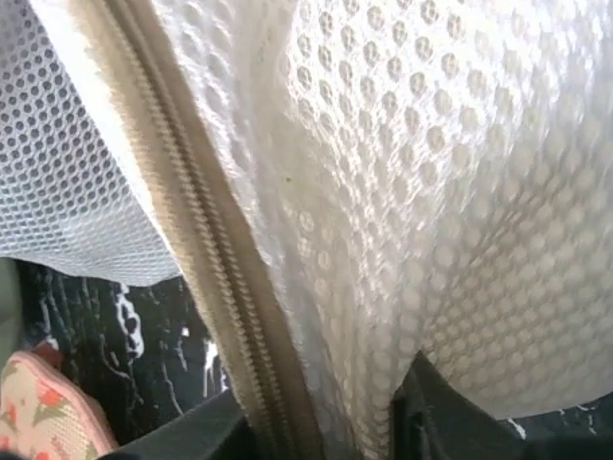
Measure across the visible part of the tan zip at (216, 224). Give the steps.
True span ~ 1.1 cm
Edge pixels: (169, 245), (242, 214)
Span in pixels = sqrt((242 - 169)**2 + (245 - 214)**2) = 79 px
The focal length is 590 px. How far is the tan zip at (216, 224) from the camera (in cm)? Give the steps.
Distance = focal length * true span / span in pixels = 590 * 1.1 / 79 = 8.2 cm
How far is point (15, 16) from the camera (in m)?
0.172
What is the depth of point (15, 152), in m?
0.193
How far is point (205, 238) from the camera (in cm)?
7.8
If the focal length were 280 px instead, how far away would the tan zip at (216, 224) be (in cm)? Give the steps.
Distance = focal length * true span / span in pixels = 280 * 1.1 / 79 = 3.9 cm
